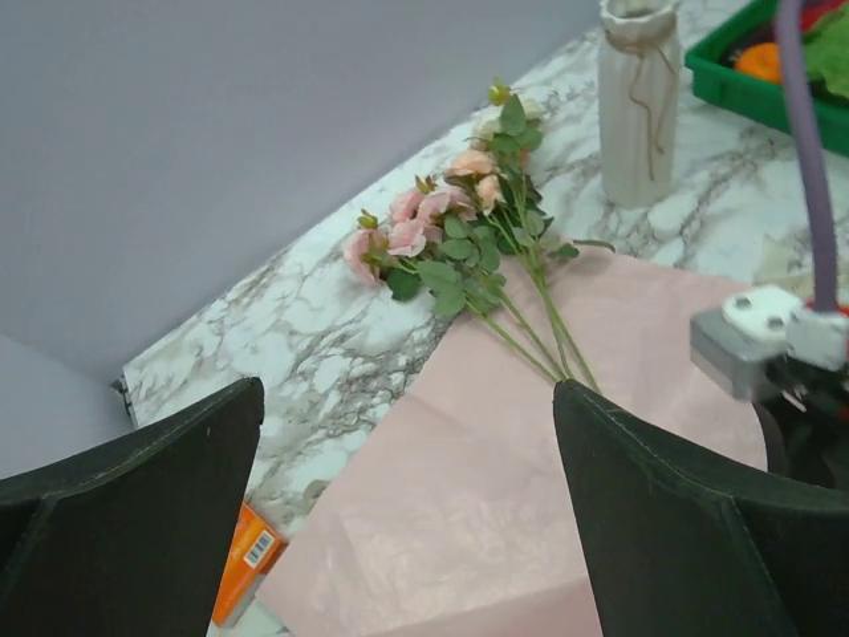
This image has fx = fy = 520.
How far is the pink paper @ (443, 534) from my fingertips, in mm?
roughly 415 millimeters
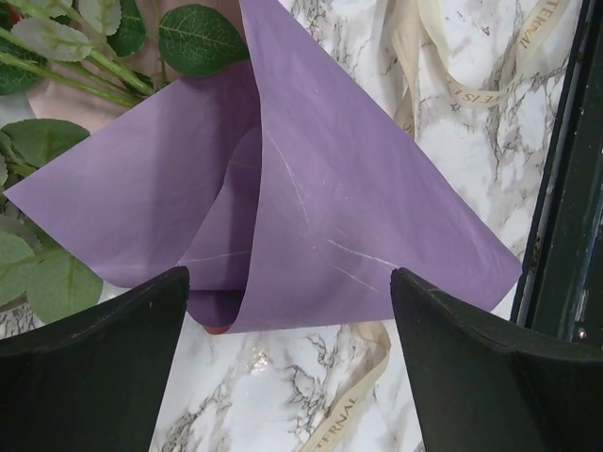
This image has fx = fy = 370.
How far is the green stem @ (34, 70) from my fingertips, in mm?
roughly 160 millimeters
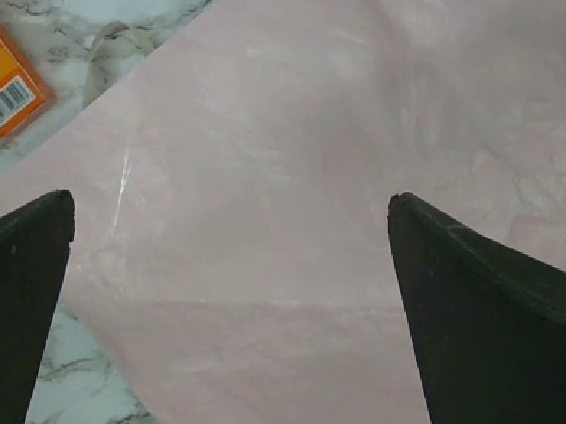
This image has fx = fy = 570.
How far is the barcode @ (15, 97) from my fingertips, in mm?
roughly 251 millimeters
